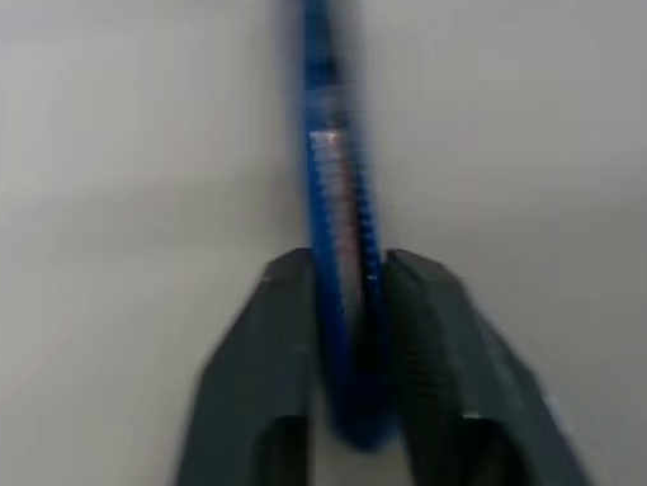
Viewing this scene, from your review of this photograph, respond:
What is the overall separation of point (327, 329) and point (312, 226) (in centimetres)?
2.0

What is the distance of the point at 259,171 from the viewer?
109mm

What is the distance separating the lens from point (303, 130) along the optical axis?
104 millimetres

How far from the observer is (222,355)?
0.07 metres

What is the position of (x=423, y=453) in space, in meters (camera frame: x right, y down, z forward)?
(0.014, 0.030, 0.072)

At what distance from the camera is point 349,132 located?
4.00 inches

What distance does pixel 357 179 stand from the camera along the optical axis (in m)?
0.10

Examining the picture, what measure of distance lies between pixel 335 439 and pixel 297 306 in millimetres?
33

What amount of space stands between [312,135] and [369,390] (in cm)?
5.1

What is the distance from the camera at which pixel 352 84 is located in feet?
0.38

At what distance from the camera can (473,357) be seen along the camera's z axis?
66 mm

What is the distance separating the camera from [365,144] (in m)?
0.11

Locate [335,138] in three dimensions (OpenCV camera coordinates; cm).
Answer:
(0.2, -2.1, 10.0)

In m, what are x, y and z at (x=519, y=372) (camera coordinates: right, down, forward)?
(0.026, 0.017, 0.066)

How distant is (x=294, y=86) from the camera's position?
116 millimetres

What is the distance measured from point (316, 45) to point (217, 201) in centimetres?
4.0
